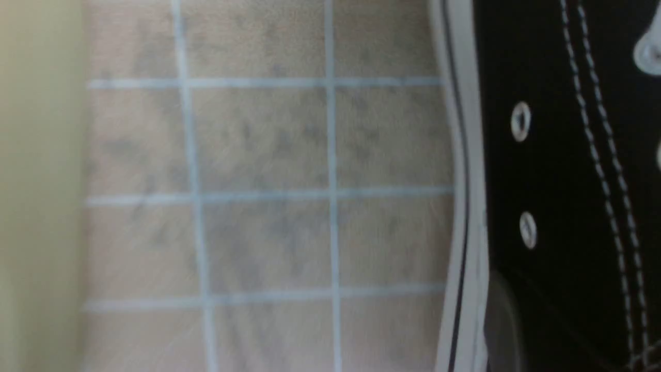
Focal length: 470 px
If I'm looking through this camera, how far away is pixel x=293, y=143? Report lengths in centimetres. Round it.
Close to 17 centimetres.
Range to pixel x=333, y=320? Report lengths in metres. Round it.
Maybe 0.18 metres.
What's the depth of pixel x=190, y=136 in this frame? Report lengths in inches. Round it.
Pixel x=190, y=136 sits about 6 inches away.
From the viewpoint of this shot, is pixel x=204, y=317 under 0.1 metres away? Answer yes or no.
no
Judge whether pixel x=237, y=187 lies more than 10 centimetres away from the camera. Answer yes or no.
yes
